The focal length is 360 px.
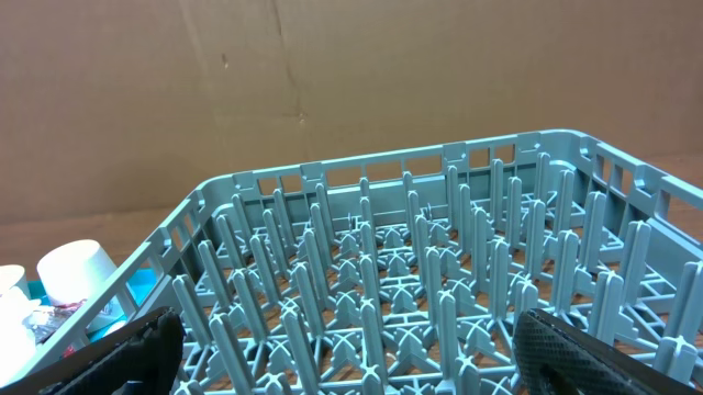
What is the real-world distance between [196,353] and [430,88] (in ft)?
1.55

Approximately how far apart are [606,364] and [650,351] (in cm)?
29.5

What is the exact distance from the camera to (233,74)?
57.1 cm

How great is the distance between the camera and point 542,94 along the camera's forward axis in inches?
21.44

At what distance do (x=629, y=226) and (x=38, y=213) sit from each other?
984 millimetres

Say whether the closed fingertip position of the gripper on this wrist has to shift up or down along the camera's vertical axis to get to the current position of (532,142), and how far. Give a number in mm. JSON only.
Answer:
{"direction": "up", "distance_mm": 103}

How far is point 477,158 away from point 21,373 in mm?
476

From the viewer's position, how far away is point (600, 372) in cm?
6.5

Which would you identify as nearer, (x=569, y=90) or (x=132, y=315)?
(x=132, y=315)

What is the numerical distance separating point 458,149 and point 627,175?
17.8 cm

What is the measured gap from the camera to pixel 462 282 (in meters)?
0.37

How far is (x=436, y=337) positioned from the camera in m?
0.32

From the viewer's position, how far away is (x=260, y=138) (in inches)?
24.20

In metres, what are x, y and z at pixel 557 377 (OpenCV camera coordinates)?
(0.047, 0.041, 0.079)

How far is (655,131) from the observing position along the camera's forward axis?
55.5 centimetres

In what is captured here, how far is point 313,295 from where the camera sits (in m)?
0.31

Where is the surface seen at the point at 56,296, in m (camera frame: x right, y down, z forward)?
(-0.307, 0.106, 0.371)

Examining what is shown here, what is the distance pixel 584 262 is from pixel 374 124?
13.96 inches

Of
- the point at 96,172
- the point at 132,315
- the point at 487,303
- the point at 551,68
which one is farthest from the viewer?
the point at 96,172

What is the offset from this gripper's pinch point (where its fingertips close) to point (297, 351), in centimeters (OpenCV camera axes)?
(-3.6, 7.6, 15.9)

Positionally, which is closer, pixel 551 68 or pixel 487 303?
pixel 487 303

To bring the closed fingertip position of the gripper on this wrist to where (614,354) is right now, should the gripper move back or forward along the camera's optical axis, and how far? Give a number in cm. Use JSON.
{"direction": "back", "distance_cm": 2.9}

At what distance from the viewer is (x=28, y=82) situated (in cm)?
61.1

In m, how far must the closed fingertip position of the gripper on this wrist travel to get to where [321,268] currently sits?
0.28

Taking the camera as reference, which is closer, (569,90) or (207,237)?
(207,237)

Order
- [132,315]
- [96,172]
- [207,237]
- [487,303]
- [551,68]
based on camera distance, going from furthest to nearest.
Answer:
1. [96,172]
2. [551,68]
3. [207,237]
4. [487,303]
5. [132,315]

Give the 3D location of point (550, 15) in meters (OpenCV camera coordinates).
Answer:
(0.286, -0.255, 0.499)
